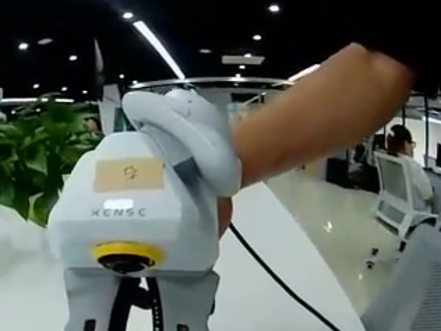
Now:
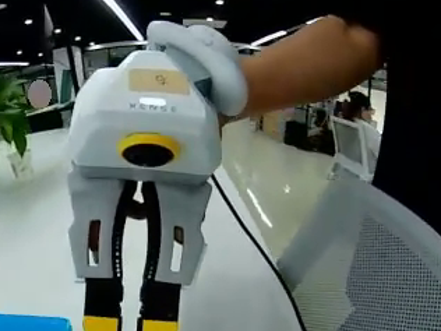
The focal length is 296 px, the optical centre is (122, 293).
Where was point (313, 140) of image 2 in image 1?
[353, 176]
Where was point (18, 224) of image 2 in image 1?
hidden
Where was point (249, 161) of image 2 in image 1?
[292, 198]
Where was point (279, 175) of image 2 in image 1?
[322, 213]
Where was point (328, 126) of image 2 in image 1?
[368, 161]
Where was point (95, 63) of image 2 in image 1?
hidden
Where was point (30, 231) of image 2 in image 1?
hidden
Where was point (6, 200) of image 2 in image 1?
hidden
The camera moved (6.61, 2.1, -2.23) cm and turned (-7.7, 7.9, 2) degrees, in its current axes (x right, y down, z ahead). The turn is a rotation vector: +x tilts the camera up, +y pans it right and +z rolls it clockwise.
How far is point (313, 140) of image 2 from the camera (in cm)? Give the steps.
Match in image 1: (353, 176)
Lens distortion: too large to triangulate
Depth by eye ≈ 377.4 cm
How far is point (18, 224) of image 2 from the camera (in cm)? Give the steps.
Match in image 1: hidden, so can't triangulate
Depth by eye ≈ 52.6 cm
